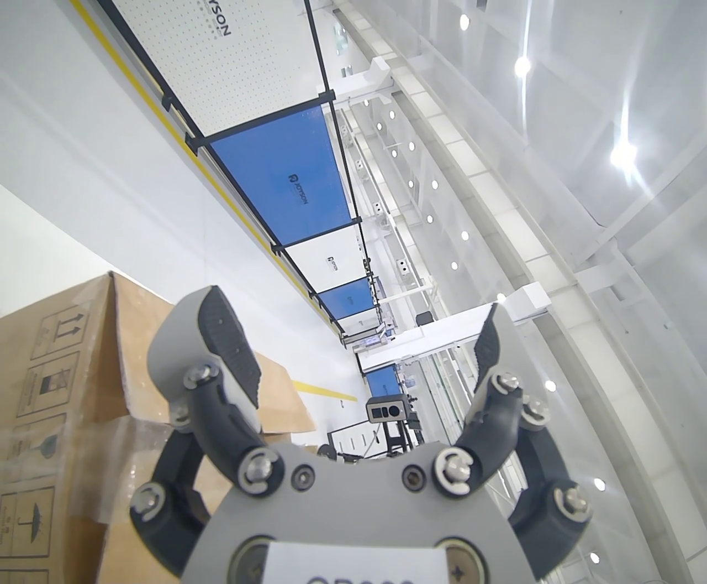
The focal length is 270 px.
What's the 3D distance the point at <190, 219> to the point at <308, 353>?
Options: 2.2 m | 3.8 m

2.2 m

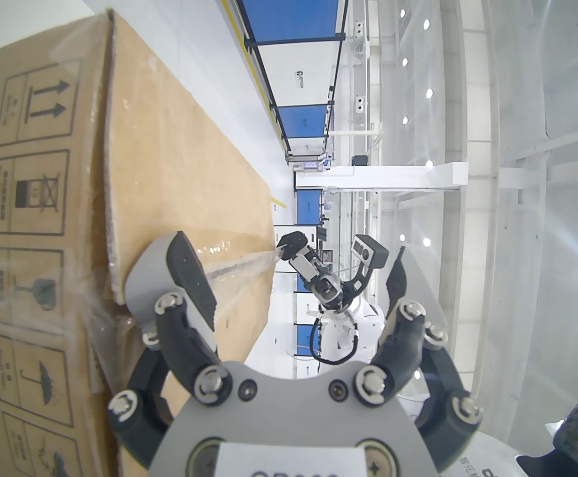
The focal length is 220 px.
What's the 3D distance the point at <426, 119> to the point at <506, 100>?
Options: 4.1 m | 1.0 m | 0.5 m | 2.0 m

2.0 m

